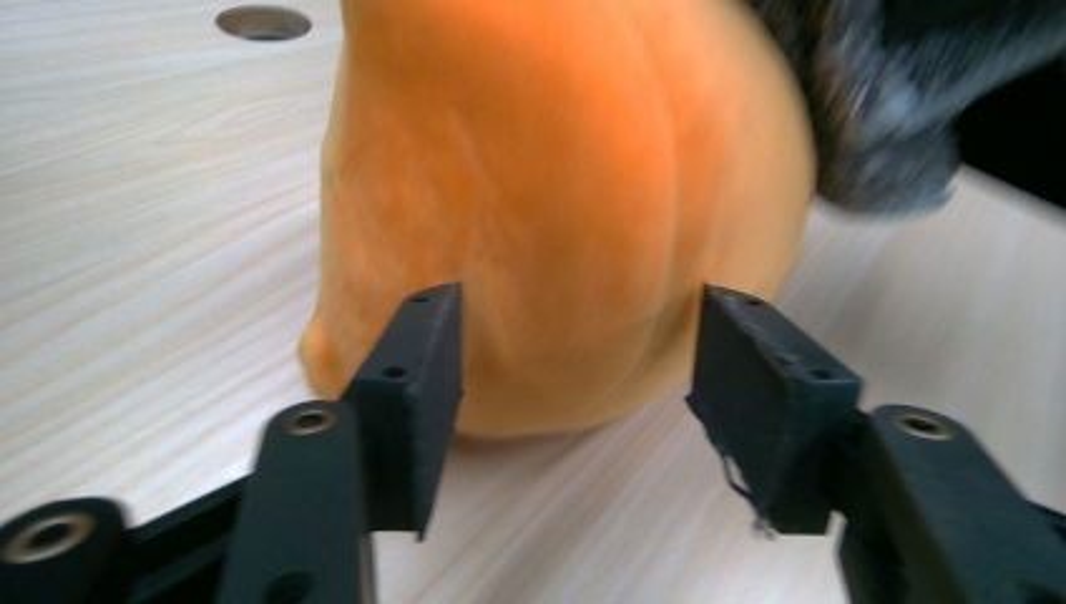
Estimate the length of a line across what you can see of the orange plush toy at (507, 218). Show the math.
Physical size ≈ 11.8 cm
Edge pixels: (323, 218), (803, 218)
Apparent size = 803 - 323 = 480 px
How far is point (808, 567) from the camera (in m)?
0.146
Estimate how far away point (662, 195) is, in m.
0.113
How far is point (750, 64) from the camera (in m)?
0.123
